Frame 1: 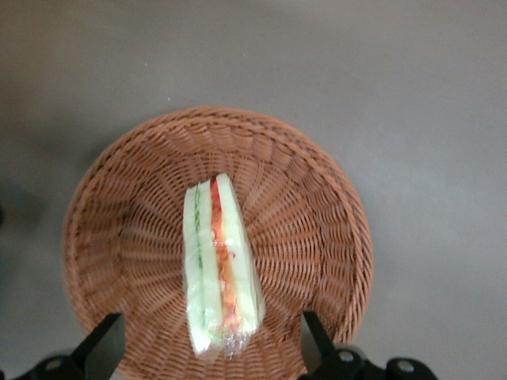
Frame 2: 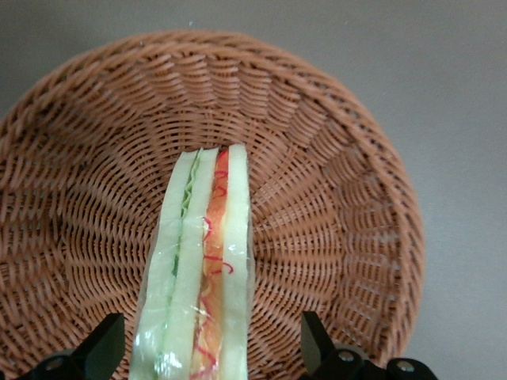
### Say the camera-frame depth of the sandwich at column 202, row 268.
15 centimeters

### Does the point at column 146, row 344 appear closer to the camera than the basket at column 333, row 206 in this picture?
yes

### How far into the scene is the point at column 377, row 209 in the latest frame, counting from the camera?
19 centimeters

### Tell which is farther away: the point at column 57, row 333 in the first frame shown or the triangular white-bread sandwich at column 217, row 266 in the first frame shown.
the point at column 57, row 333 in the first frame shown

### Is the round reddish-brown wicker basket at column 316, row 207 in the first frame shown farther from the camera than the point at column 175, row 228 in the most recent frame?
yes

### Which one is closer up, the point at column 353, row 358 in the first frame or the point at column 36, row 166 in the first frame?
the point at column 353, row 358 in the first frame

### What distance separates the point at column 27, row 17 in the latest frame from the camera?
23 centimeters

